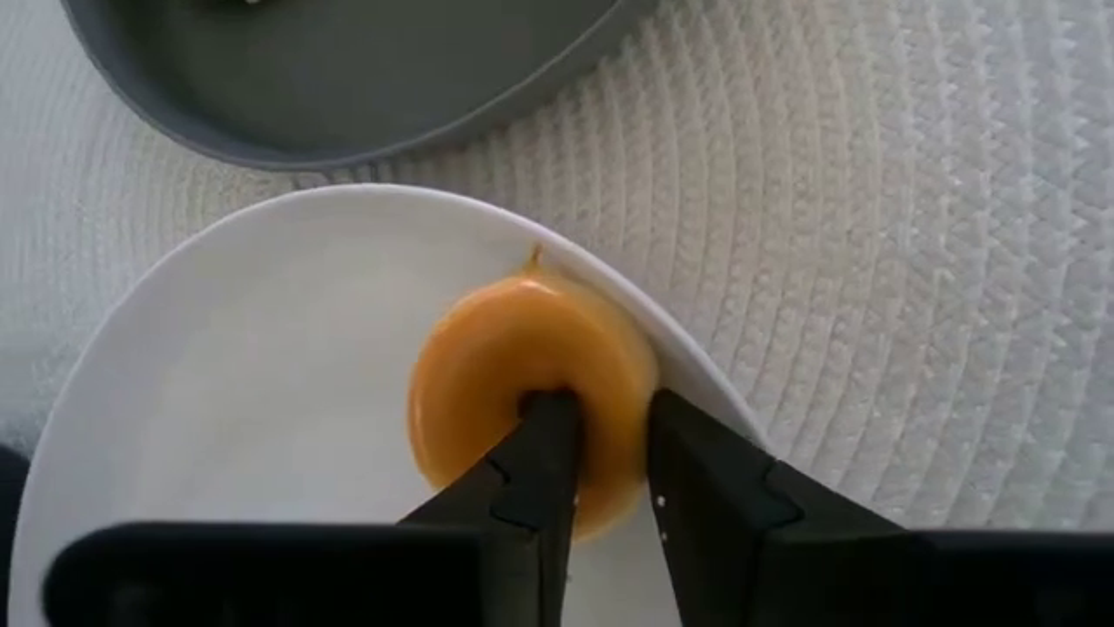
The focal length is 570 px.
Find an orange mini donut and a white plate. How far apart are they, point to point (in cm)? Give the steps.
Orange mini donut: at (505, 377), depth ≈ 10.0 cm
White plate: at (228, 384), depth ≈ 14.0 cm
Gap in the image plane ≈ 7.4 cm
Depth gap = 14.0 - 10.0 = 4.0 cm
Straight-line distance = sqrt(gap in the image plane^2 + depth gap^2) = sqrt(7.4^2 + 4.0^2) = 8.4 cm
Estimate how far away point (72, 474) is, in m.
0.14
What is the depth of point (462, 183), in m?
0.13
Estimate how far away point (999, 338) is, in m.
0.09
